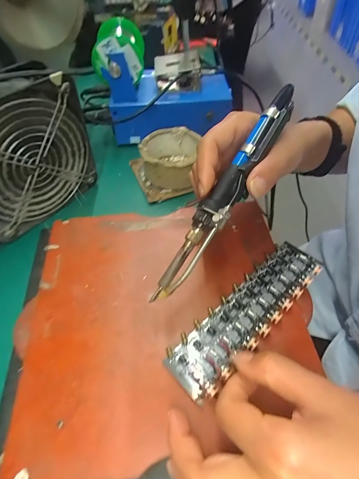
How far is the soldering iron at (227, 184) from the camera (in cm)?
22.4
